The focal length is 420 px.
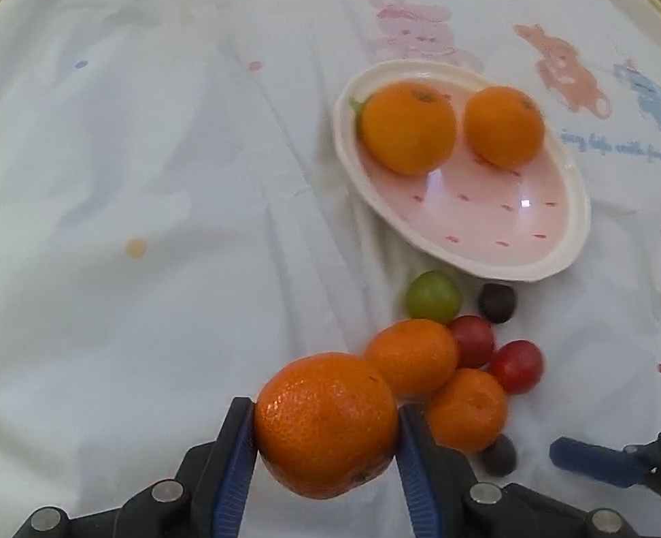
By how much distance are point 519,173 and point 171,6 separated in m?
0.321

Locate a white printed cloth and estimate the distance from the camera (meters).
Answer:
(160, 157), 0.220 meters

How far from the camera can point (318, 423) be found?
9.8 centimetres

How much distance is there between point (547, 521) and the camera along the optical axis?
0.066 m

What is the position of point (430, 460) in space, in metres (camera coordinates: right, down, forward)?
(0.023, 0.043, 0.086)

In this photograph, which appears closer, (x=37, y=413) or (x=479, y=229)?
(x=37, y=413)

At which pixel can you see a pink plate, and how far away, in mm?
[500,225], 278 mm

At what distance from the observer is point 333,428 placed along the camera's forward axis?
0.098 m

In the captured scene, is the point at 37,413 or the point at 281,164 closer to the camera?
the point at 37,413

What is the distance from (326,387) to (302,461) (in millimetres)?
20

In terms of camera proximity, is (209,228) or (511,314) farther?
(511,314)

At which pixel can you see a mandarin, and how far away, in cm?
[326,423], 9.9 cm

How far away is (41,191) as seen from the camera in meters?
0.196

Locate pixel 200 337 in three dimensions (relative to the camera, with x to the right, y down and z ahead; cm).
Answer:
(-6.1, 3.1, 18.6)

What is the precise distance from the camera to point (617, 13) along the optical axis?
1.655 ft

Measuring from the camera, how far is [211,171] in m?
0.226

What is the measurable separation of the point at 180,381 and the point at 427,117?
20.1 centimetres

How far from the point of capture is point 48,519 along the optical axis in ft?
0.189

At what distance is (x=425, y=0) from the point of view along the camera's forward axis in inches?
14.57

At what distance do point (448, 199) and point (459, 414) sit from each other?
0.150 metres
